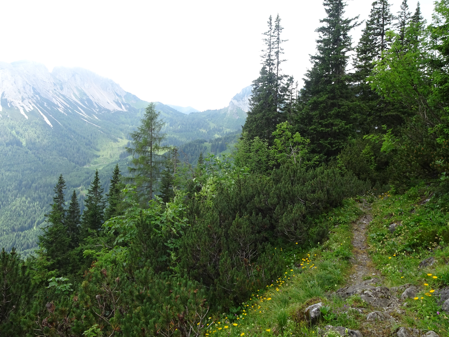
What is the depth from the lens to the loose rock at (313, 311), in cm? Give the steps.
Opposite edges: (313, 304), (313, 323)
Physical size parallel to the image plane ≈ 16.7 cm
Size in the image = 323 - 304 = 19 px
Focal length ≈ 370 px
Depth = focal length × physical size / size in the image = 370 × 16.7 / 19 = 325.2 cm
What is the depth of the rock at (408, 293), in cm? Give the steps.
Opposite edges: (401, 293), (417, 293)
Physical size parallel to the image plane ≈ 14.3 cm
Size in the image = 417 - 401 = 16 px
Depth = focal length × physical size / size in the image = 370 × 14.3 / 16 = 330.7 cm
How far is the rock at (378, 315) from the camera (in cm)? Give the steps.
Opposite edges: (366, 316), (387, 315)
Physical size parallel to the image plane ≈ 17.2 cm
Size in the image = √((387 - 366)² + (316 - 315)²) = 21 px
Depth = focal length × physical size / size in the image = 370 × 17.2 / 21 = 303.0 cm
